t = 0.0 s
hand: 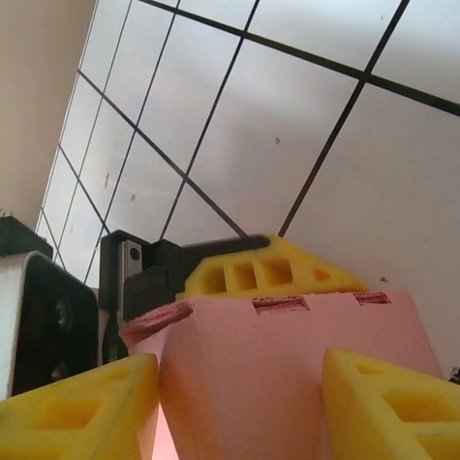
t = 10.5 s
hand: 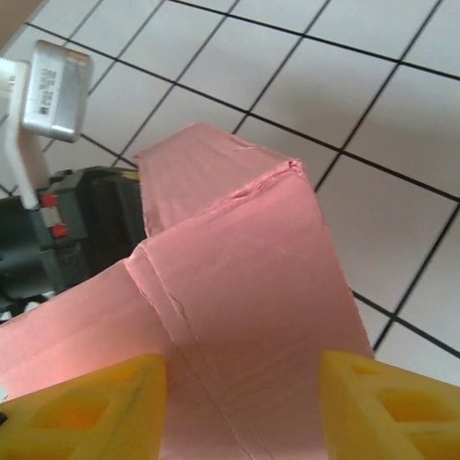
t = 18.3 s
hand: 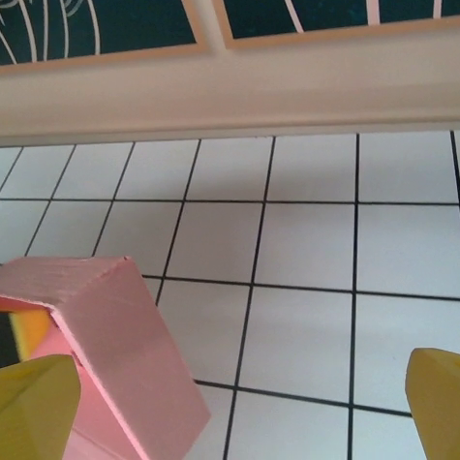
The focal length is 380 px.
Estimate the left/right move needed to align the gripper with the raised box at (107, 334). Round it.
Left: 6 centimetres

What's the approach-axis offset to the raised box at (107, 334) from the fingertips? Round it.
6 centimetres

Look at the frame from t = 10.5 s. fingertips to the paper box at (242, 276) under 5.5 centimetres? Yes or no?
Yes

